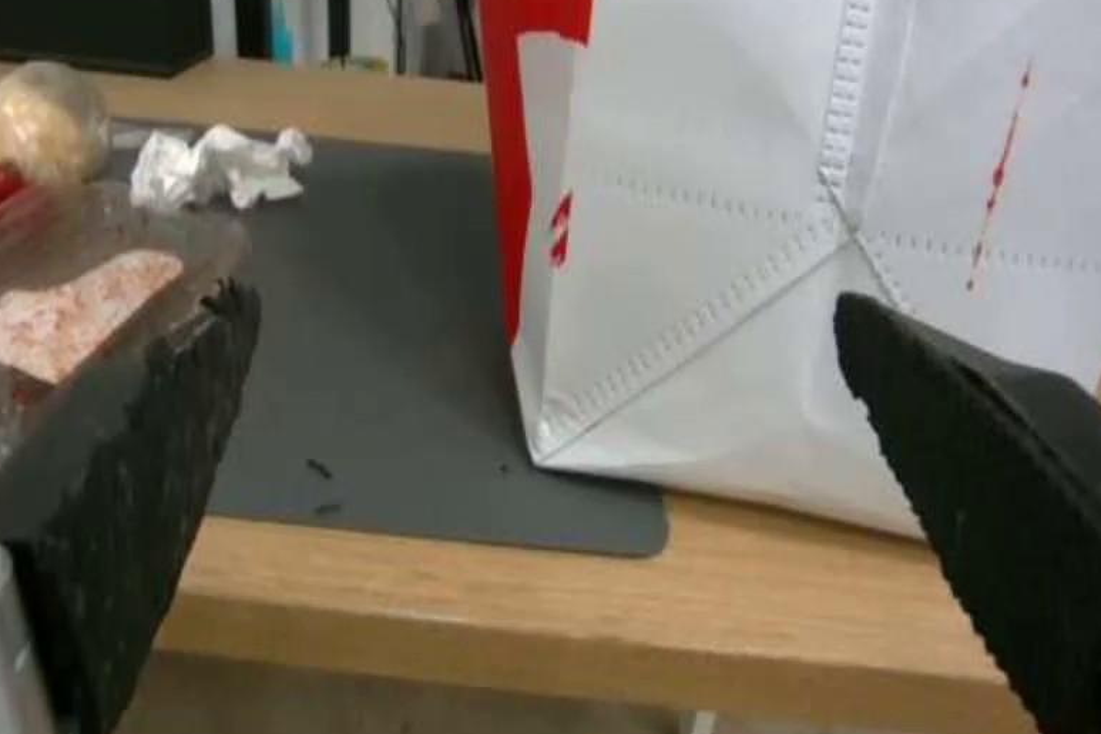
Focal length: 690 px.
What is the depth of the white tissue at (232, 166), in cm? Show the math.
Real size ≈ 12.2 cm
Edges: (132, 170), (304, 164)
Apparent size = sqrt((304 - 132)^2 + (170 - 164)^2) = 172 px
Distance from the camera = focal length * real size / apparent size = 690 * 12.2 / 172 = 48.9 cm
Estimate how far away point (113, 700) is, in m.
0.083
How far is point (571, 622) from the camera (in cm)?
24.4
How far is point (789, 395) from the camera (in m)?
0.258
